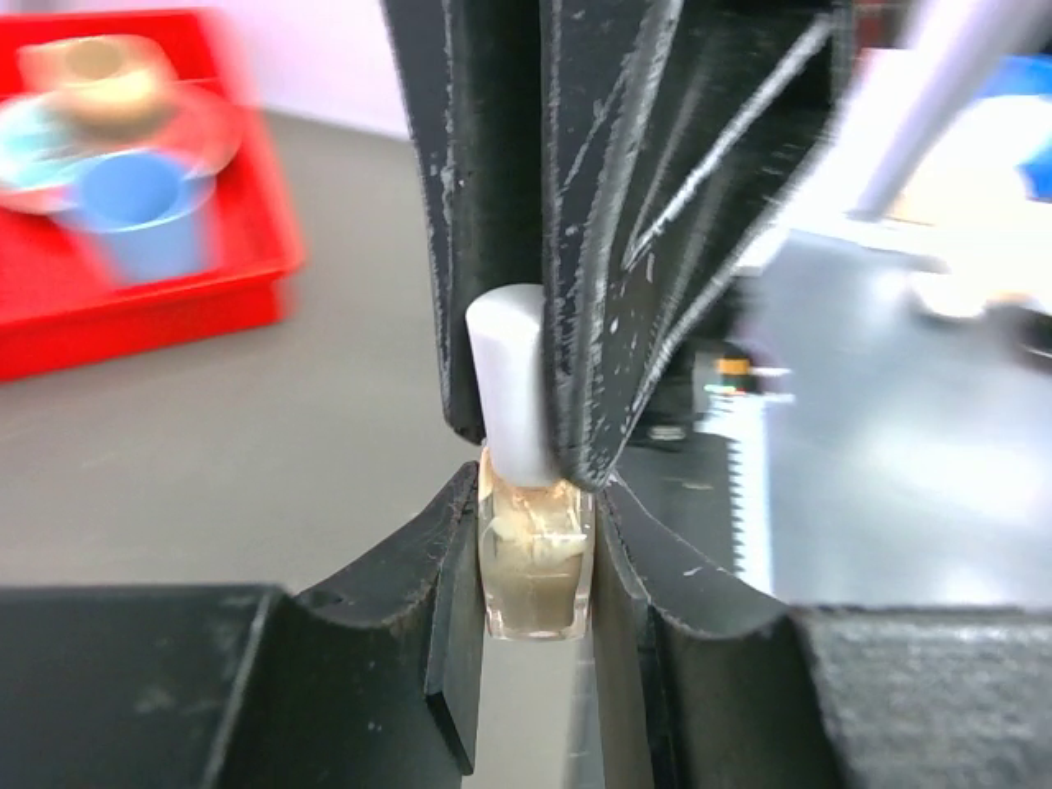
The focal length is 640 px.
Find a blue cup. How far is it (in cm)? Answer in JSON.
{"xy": [137, 201], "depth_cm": 49.2}
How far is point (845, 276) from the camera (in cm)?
72.1
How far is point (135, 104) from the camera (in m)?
0.59
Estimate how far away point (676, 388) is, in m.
0.56
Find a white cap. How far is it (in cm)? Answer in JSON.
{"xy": [505, 316], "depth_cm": 9.4}
